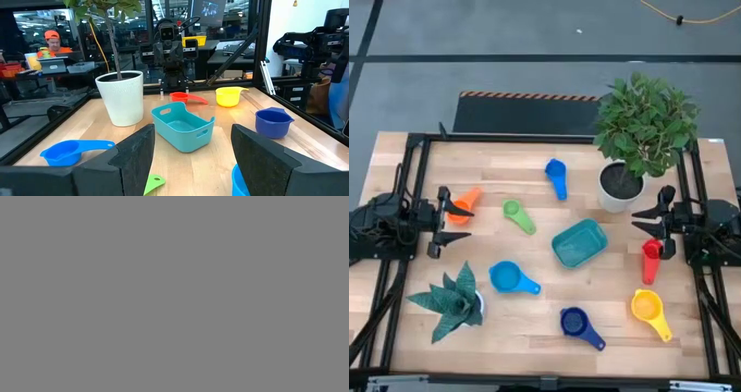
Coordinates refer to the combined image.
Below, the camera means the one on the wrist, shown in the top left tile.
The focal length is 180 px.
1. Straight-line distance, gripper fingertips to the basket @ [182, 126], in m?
around 0.384 m
